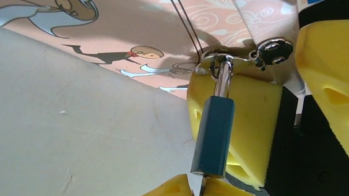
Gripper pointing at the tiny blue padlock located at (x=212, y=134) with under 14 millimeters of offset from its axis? no
